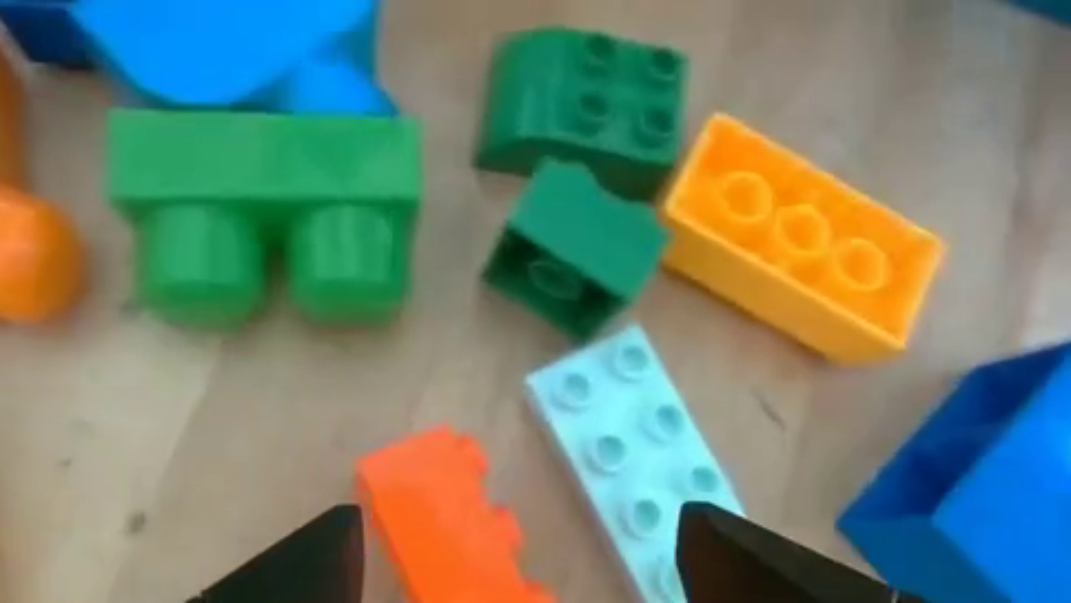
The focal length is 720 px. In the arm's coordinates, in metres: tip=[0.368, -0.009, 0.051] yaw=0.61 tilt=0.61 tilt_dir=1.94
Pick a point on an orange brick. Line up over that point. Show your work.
Orange brick: pixel (471, 595)
Where the gripper would land: (477, 538)
Gap right in the picture ≈ -0.002 m
Gap up in the picture ≈ -0.011 m
Picture right, in the arm's axes = (cos(yaw), sin(yaw)) = (cos(0.61), sin(0.61)) = (0.820, 0.573)
Picture up, in the arm's axes = (-sin(yaw), cos(yaw)) = (-0.573, 0.820)
Move = gap right × picture right + gap up × picture up = -0.002 × (0.820, 0.573) + (-0.011) × (-0.573, 0.820) = (0.005, -0.010) m
Target = tip + move = (0.368, -0.009) + (0.005, -0.010) = (0.373, -0.019) m
Distance to move = √(0.005² + (-0.010)²) = 0.011 m
Lined up before the move (within 0.02 m)? 0.011 < 0.02, so yes
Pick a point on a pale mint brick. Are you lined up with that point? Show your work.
Pale mint brick: pixel (644, 464)
Where the gripper would land: (477, 538)
Gap right in the picture ≈ 0.043 m
Gap up in the picture ≈ 0.018 m
Picture right, in the arm's axes = (cos(yaw), sin(yaw)) = (cos(0.61), sin(0.61)) = (0.820, 0.573)
Picture up, in the arm's axes = (-sin(yaw), cos(yaw)) = (-0.573, 0.820)
Move = gap right × picture right + gap up × picture up = 0.043 × (0.820, 0.573) + 0.018 × (-0.573, 0.820) = (0.025, 0.039) m
Target = tip + move = (0.368, -0.009) + (0.025, 0.039) = (0.393, 0.030) m
Distance to move = √(0.025² + 0.039²) = 0.046 m
Lined up (within 0.02 m)? 0.046 ≥ 0.02, so no
